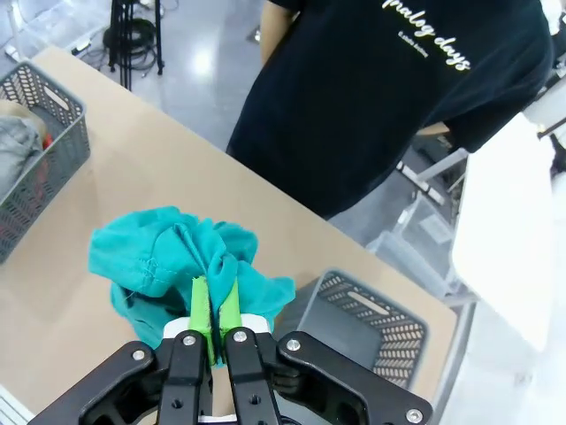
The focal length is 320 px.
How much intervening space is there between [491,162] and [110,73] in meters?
1.89

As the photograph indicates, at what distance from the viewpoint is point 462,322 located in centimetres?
169.6

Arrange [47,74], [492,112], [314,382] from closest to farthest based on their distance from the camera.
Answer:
[314,382], [47,74], [492,112]

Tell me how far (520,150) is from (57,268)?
5.171 ft

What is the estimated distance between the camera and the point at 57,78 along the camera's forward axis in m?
0.52

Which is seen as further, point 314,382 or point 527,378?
point 527,378

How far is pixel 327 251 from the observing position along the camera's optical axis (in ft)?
1.97

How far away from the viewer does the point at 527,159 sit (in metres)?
1.08

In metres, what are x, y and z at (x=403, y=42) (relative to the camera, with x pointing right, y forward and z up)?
(0.162, 0.367, 0.238)

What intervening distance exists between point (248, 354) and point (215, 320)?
1.46 inches

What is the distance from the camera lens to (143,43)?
162.4cm

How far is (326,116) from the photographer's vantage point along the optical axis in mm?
513

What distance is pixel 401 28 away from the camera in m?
0.35

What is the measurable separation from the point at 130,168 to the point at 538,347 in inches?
48.43

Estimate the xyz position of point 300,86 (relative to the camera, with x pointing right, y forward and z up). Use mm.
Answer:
(28, 497, 219)

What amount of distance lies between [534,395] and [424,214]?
1.22m

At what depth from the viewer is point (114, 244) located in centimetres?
14.2

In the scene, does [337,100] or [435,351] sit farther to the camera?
[435,351]

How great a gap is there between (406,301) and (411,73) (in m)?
0.45

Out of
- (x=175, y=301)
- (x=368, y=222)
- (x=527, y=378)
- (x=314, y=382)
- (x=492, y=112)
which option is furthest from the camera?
(x=368, y=222)

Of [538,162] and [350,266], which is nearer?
[350,266]

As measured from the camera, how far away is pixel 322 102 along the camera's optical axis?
0.50 m

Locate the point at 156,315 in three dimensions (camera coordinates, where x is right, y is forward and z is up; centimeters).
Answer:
(-6.2, 14.5, -4.7)
